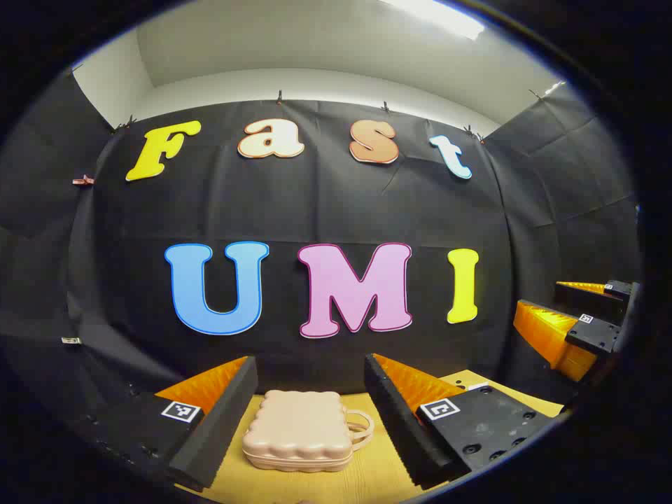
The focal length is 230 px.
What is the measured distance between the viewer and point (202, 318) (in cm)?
56.6

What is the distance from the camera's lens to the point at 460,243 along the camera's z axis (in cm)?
76.8

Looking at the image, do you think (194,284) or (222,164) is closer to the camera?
(194,284)

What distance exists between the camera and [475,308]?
29.56 inches

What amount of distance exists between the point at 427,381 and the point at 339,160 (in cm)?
78.9

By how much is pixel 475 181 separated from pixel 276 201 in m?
0.90

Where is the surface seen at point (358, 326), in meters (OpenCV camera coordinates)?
(0.073, 0.257, 0.659)

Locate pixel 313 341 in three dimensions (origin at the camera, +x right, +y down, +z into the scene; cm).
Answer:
(-6.2, 30.9, 63.7)

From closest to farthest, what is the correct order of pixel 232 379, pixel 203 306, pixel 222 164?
pixel 232 379
pixel 203 306
pixel 222 164

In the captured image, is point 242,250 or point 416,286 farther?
point 416,286

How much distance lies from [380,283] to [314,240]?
0.25m

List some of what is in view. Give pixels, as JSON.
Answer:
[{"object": "suitcase", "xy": [297, 439]}]

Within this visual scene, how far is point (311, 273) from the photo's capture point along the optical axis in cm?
65.0

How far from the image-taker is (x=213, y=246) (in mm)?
606

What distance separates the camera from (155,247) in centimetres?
56.0

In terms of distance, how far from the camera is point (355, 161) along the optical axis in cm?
76.0

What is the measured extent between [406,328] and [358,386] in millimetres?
296

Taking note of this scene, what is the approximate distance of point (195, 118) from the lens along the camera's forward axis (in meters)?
0.67
